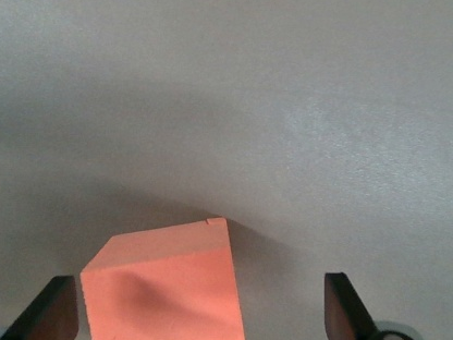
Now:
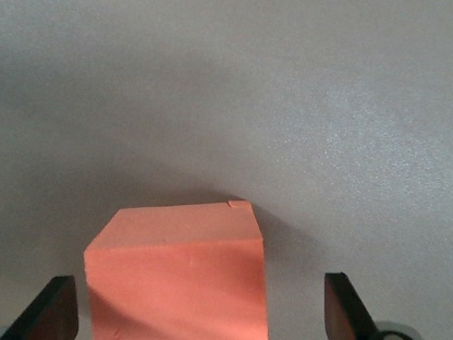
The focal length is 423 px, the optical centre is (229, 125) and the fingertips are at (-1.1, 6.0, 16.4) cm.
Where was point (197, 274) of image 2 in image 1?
[179, 283]
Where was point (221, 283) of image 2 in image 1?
[201, 291]
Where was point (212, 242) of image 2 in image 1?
[192, 256]
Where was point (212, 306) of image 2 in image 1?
[194, 312]
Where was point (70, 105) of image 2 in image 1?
[59, 145]
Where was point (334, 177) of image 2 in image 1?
[298, 188]
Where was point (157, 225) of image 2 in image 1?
[144, 245]
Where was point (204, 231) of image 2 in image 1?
[184, 247]
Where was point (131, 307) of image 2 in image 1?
[124, 316]
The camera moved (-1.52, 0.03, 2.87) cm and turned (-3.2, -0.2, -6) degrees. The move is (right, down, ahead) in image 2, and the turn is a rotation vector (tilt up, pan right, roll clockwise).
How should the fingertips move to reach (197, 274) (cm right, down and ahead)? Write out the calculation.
Same point in image 1: (179, 283)
Lens distortion: small
Without the rotation = (179, 283) rotated by (3.2, 0.2, 6) degrees = (167, 251)
Shift in x = 167 - 197 = -30 px
Pixels from centre = 167 - 229 = -62 px
Depth = (focal length * move right - pixels from centre * move ahead) / shift = (423 * (-1.52) - (-62) * 2.87) / (-30) = (-642.96 - (-177.94)) / (-30) = -465.02 / (-30) = 15.5 cm
Right of the camera = (x - centre x) * depth / focal length = (197 - 229) * 15.5 / 423 = -1.2 cm
Down from the camera = (y - centre y) * depth / focal length = (274 - 125) * 15.5 / 423 = 5.5 cm
Offset = (right, down, depth) - fingertips = (-1.2, 5.5, 15.5) - (-1.1, 6.0, 16.4) = (-0.1, -0.5, -0.9) cm
Between the fingers? yes
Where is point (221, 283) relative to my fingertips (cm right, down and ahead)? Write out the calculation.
Same point in image 1: (201, 291)
Lens distortion: small
Without the rotation = (201, 291) rotated by (3.2, 0.2, 6) degrees = (187, 261)
Shift in x = 187 - 221 = -34 px
Pixels from centre = 187 - 229 = -42 px
Depth = (focal length * move right - pixels from centre * move ahead) / shift = (423 * (-1.52) - (-42) * 2.87) / (-34) = (-642.96 - (-120.54)) / (-34) = -522.42 / (-34) = 15.4 cm
Right of the camera = (x - centre x) * depth / focal length = (221 - 229) * 15.4 / 423 = -0.3 cm
Down from the camera = (y - centre y) * depth / focal length = (283 - 125) * 15.4 / 423 = 5.8 cm
Offset = (right, down, depth) - fingertips = (-0.3, 5.8, 15.4) - (-1.1, 6.0, 16.4) = (0.8, -0.2, -1.0) cm
Between the fingers? yes
